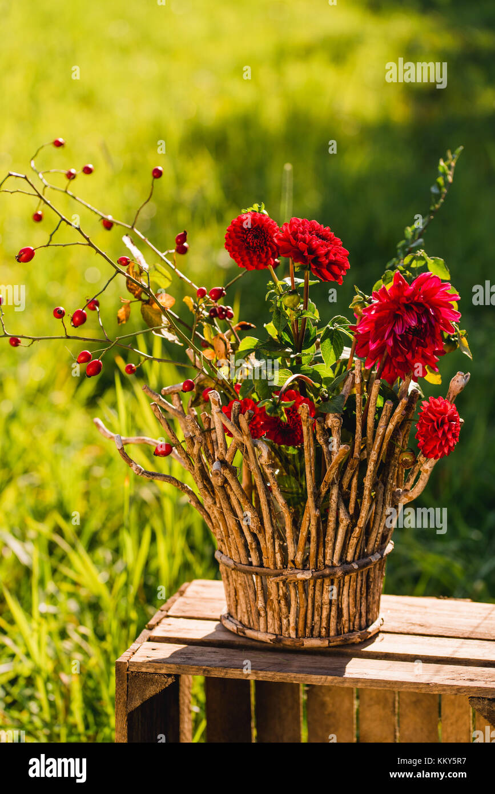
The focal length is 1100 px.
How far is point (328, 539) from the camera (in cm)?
116.1
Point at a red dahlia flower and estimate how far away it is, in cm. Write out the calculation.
Pixel: (407, 325)
Edges: (368, 368), (443, 282)
Size in the image = √((443 − 368)² + (368 − 282)²) = 114 px
Physical size ≈ 11.2 cm
Distance = focal length × physical size / size in the image = 1100 × 11.2 / 114 = 108.1 cm
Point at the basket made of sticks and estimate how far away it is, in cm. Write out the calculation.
Pixel: (311, 535)
Edges: (216, 392), (358, 640)
Size in the image = √((358 − 216)² + (640 − 392)²) = 286 px
Physical size ≈ 30.8 cm
Distance = focal length × physical size / size in the image = 1100 × 30.8 / 286 = 118.5 cm
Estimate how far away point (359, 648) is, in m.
1.21
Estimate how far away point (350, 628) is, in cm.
121.2
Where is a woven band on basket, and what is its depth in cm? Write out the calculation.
Pixel: (307, 571)
Edges: (221, 564), (391, 550)
Size in the image = √((391 − 221)² + (564 − 550)²) = 171 px
Physical size ≈ 18.1 cm
Distance = focal length × physical size / size in the image = 1100 × 18.1 / 171 = 116.4 cm
